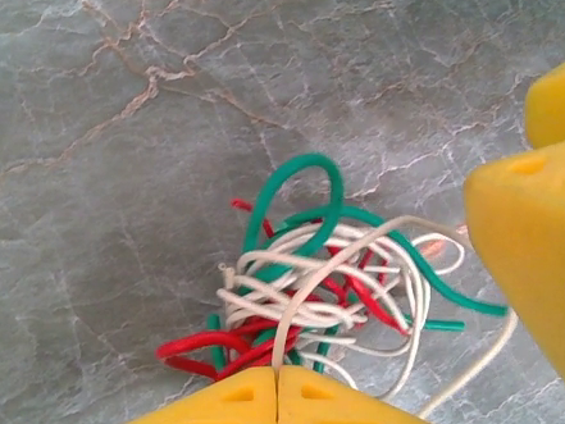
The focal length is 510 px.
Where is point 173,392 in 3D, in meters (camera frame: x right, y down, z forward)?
(-0.032, 0.053, 0.147)

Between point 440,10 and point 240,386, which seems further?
point 440,10

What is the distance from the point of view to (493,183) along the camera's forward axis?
73 mm

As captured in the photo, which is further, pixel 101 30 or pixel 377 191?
pixel 377 191

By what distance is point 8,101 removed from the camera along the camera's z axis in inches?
5.51

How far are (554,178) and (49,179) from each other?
0.417 feet

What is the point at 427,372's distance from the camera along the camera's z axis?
17.1 centimetres

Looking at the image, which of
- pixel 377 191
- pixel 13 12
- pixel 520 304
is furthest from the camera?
pixel 377 191

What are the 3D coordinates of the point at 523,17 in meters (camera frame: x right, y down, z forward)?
(0.094, -0.076, 0.196)

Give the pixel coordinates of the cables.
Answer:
[315, 283]

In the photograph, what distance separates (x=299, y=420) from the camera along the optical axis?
0.235 feet

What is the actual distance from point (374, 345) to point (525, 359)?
0.199 ft

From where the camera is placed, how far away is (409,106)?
0.584 feet

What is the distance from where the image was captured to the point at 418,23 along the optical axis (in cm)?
18.2

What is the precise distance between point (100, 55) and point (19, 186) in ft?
0.148

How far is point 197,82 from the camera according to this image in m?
0.156

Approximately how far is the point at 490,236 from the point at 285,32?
4.46 inches

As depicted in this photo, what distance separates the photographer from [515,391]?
0.593ft
